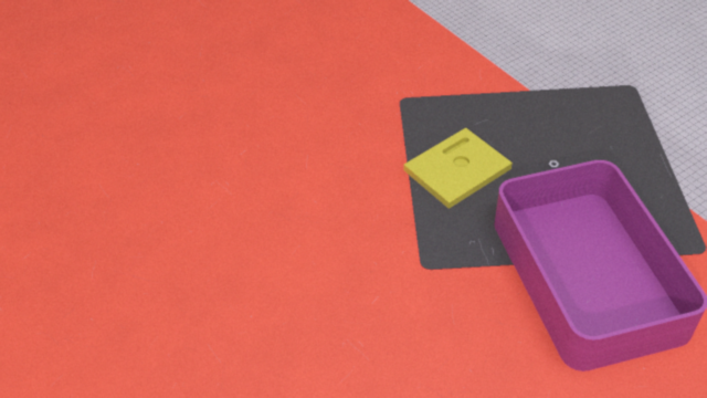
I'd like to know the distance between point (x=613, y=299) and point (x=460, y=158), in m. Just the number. 0.243
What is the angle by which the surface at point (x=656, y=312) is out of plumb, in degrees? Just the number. 90
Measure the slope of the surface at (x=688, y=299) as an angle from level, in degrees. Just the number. 90
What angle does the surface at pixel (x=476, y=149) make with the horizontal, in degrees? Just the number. 0
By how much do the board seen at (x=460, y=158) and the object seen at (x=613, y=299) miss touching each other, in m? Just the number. 0.043
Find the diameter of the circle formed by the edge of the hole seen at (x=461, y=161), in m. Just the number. 0.018
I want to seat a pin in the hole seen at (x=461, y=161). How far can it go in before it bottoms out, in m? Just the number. 0.005
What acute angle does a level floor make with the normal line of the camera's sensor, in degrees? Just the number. 47
